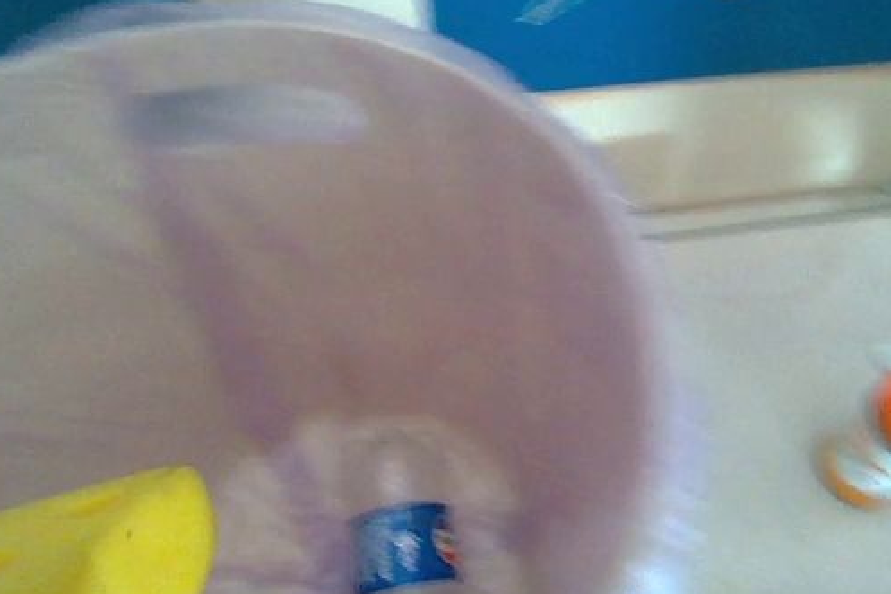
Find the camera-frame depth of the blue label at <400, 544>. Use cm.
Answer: about 41.3 cm
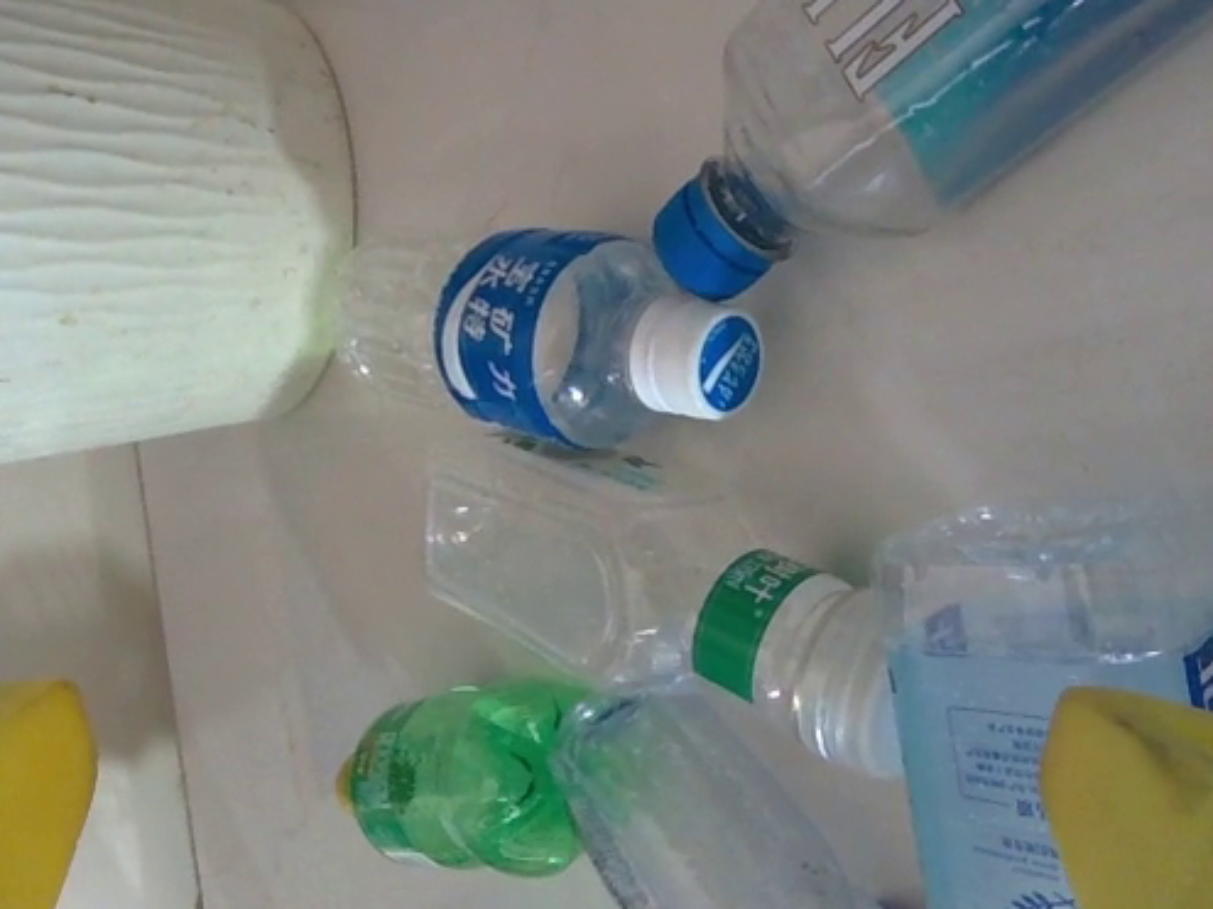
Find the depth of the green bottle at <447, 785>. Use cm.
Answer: about 31.5 cm
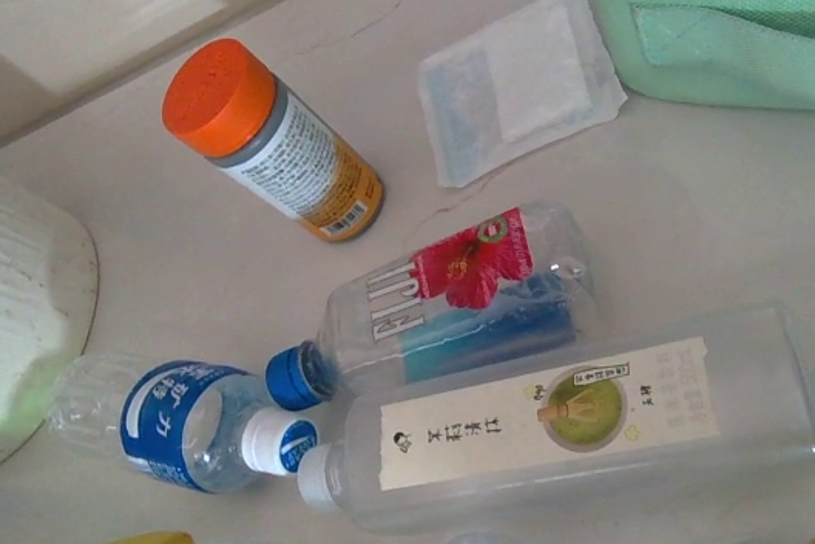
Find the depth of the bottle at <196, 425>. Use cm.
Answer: about 27.8 cm
